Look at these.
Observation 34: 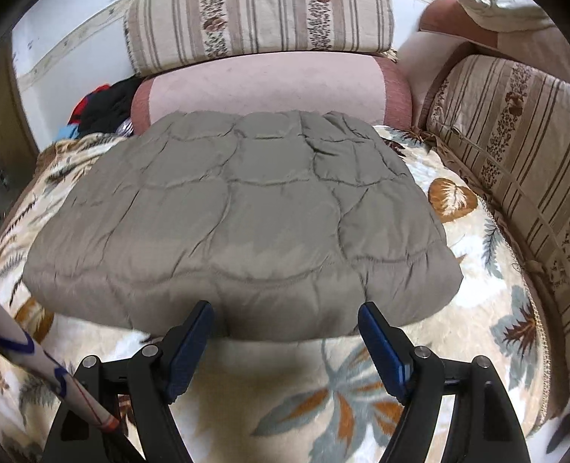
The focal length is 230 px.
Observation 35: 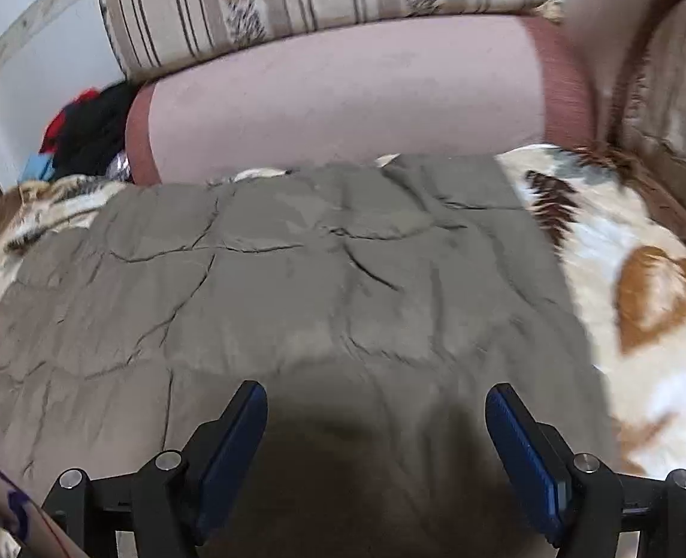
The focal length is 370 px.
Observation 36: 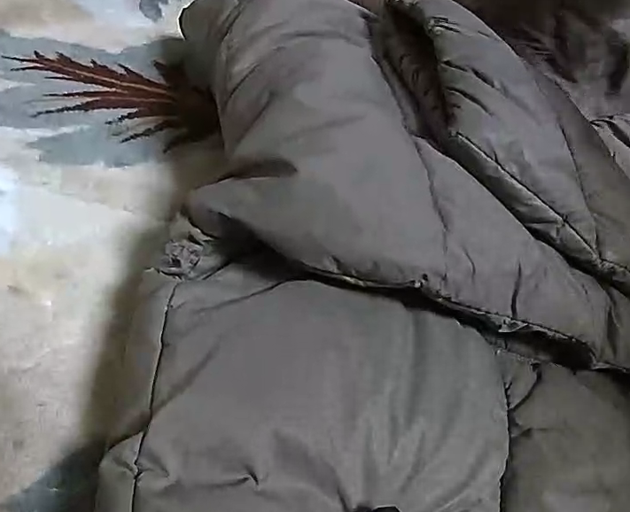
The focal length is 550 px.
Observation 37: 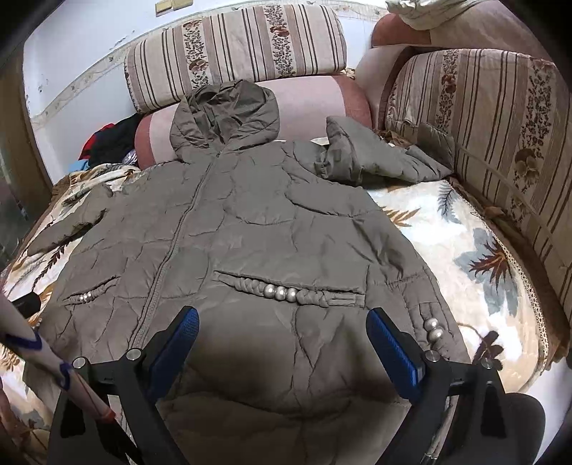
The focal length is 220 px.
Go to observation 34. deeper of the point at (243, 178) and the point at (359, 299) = the point at (243, 178)
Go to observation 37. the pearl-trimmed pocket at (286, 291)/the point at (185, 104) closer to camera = the pearl-trimmed pocket at (286, 291)
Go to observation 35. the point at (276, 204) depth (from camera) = 28.0 centimeters
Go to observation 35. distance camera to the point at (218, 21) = 45.6 centimeters
